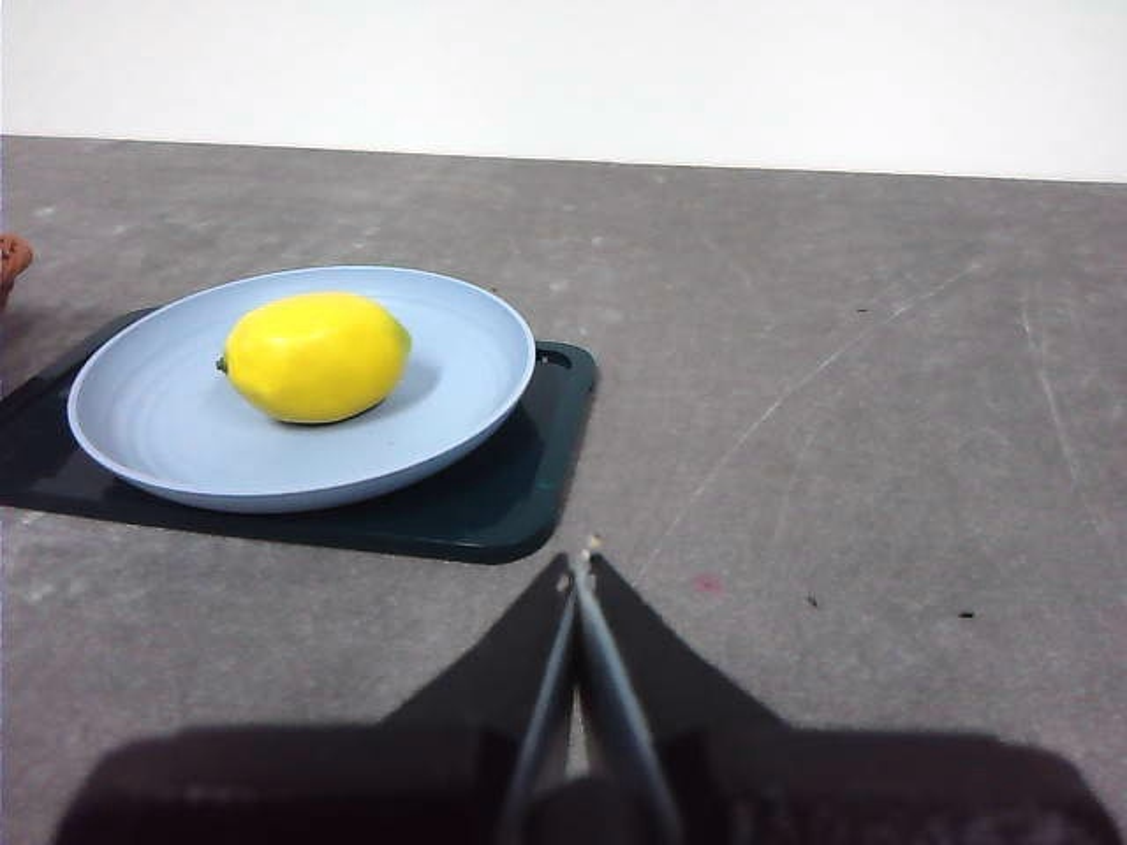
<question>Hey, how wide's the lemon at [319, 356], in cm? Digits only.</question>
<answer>7.4</answer>
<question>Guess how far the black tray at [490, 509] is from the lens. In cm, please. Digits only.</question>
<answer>31.4</answer>
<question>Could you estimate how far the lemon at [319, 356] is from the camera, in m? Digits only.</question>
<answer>0.326</answer>
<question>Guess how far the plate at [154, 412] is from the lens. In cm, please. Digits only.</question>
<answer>35.9</answer>
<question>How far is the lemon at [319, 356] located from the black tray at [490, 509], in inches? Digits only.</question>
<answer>3.7</answer>
